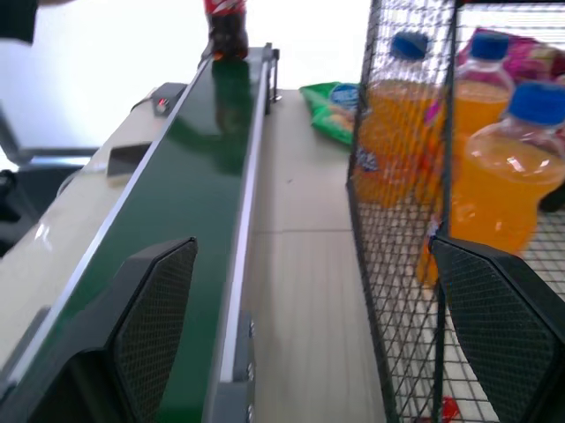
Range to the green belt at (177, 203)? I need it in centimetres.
25.6cm
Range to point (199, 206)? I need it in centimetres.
25.3cm
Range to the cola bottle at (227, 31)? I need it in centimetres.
51.3cm
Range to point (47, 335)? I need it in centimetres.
17.2cm
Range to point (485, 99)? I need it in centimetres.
24.2cm
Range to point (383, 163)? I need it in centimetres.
29.4cm
